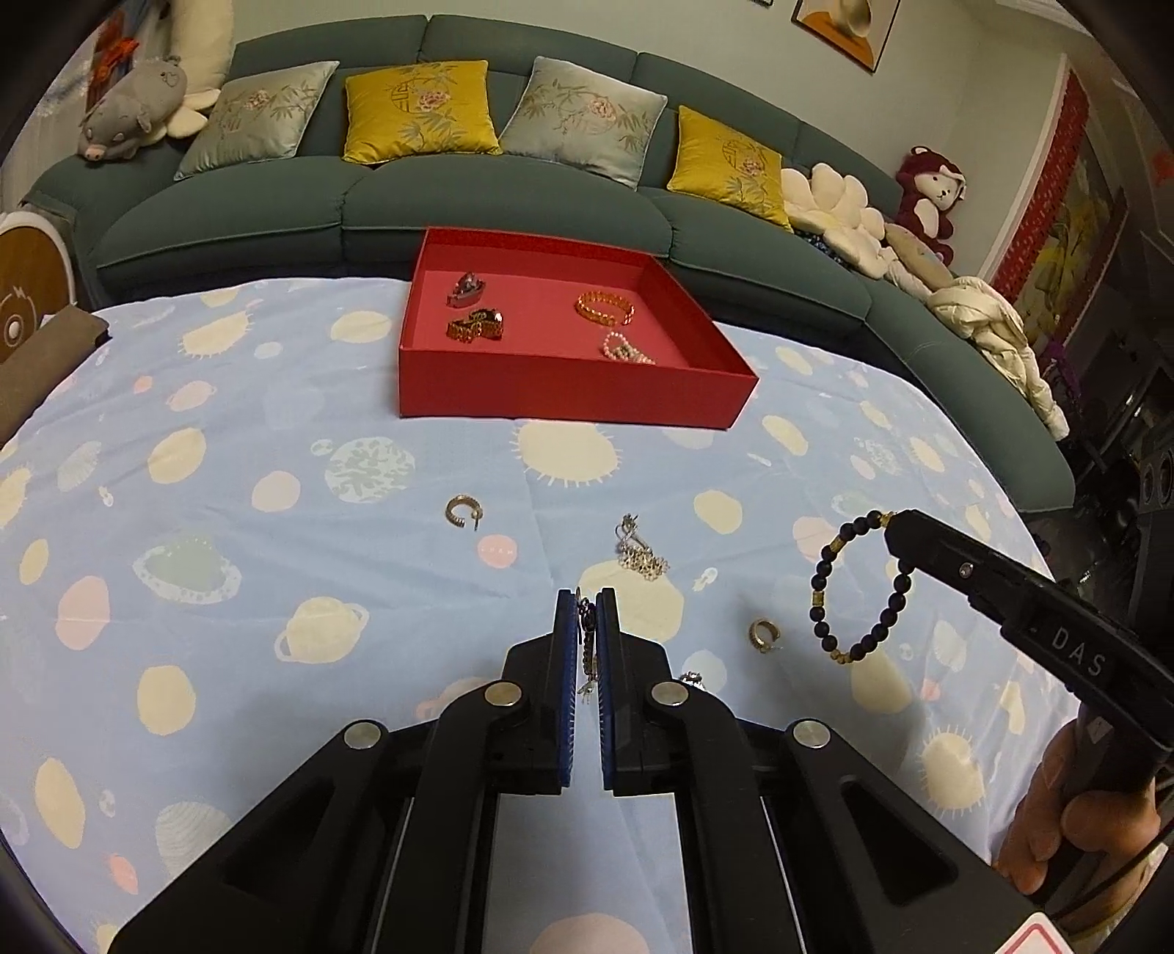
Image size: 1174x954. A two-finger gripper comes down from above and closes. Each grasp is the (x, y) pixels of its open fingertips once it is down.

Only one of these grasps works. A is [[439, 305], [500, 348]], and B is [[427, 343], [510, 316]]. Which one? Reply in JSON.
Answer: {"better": "B", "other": "slips"}

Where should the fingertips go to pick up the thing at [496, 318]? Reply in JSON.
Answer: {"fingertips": [[463, 310], [497, 346]]}

